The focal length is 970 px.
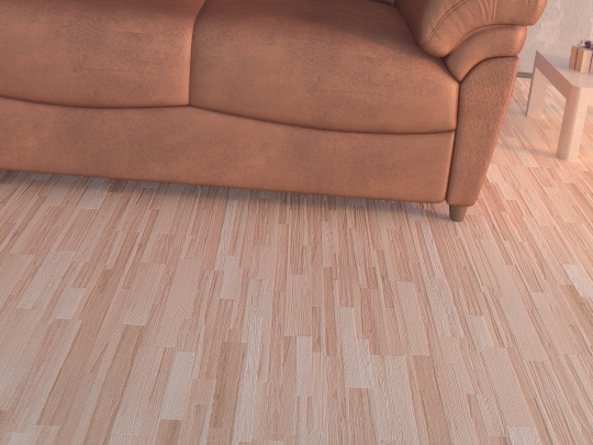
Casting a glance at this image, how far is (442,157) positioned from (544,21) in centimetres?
187

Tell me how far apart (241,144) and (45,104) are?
1.51 feet

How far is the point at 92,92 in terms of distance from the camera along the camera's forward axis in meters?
2.29

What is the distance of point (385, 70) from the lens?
2.26 meters

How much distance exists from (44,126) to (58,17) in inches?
10.3

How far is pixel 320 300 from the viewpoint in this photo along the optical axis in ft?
6.52

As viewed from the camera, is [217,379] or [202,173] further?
[202,173]

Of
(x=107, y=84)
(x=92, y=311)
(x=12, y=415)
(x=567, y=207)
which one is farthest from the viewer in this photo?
(x=567, y=207)

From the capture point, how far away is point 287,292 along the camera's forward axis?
201cm

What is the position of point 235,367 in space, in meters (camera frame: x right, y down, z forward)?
(-0.11, 0.25, 1.73)

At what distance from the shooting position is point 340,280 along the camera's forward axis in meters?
2.08

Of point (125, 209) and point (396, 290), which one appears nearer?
point (396, 290)

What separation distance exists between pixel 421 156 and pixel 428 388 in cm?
80

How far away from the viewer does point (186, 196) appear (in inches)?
97.0

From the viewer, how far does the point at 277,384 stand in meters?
1.69

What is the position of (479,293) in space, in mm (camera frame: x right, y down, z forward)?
(393, 154, 2070)

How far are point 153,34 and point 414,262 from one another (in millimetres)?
789

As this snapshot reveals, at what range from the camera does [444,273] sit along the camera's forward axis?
216 cm

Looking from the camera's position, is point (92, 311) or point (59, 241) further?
point (59, 241)

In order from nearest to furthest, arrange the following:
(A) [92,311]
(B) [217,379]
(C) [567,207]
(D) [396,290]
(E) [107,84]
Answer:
(B) [217,379] → (A) [92,311] → (D) [396,290] → (E) [107,84] → (C) [567,207]

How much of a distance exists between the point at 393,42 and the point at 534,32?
1.87 metres

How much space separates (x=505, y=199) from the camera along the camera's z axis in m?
2.63

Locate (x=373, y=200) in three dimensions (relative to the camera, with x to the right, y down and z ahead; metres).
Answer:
(0.20, -0.06, 2.54)
